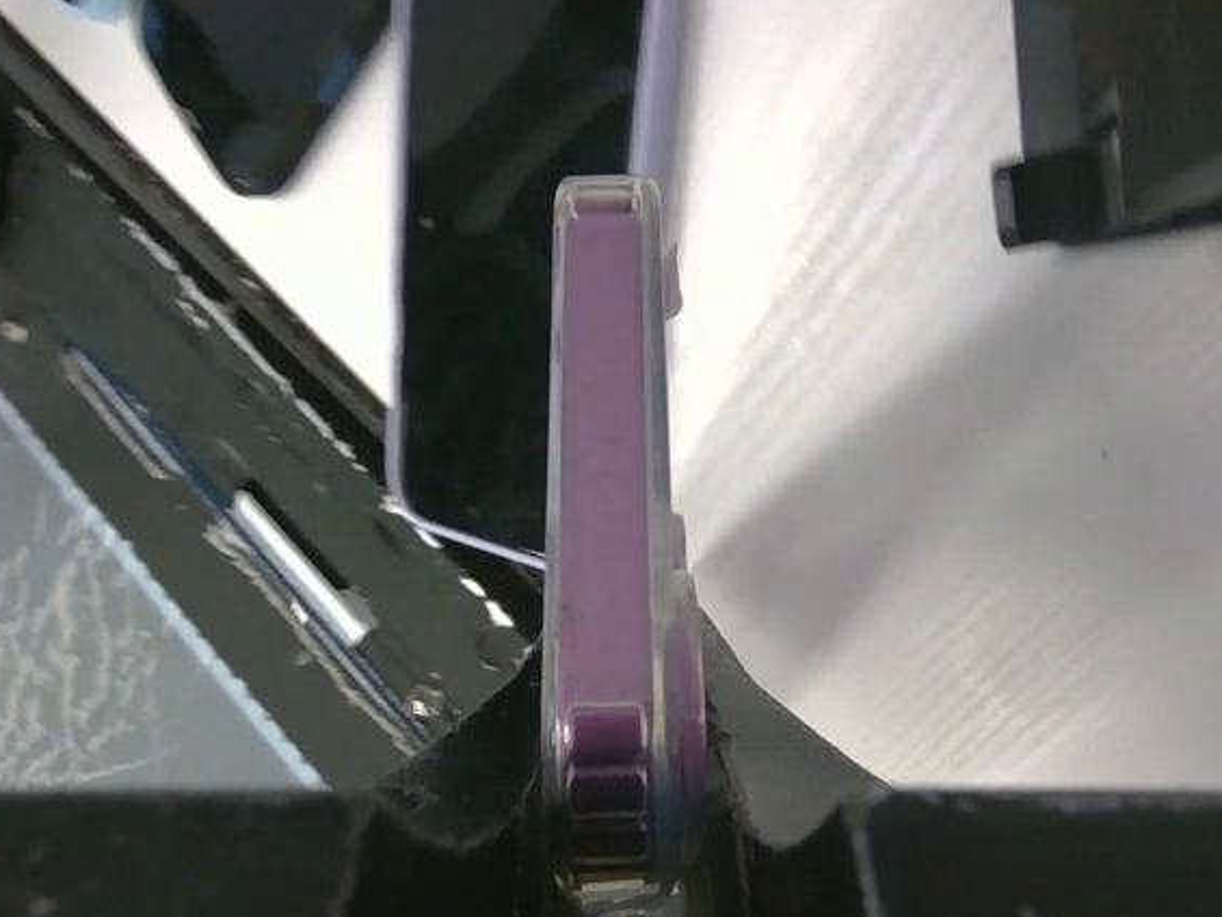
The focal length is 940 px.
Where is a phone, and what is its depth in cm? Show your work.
Pixel: (608, 429)
Edges: (626, 176), (626, 896)
Size in the image = 896 - 176 = 720 px
Real size ≈ 6.9 cm
Depth = focal length × real size / size in the image = 940 × 6.9 / 720 = 9.0 cm
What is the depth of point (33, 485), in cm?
39.1
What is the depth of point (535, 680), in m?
0.107
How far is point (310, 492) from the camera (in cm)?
30.6
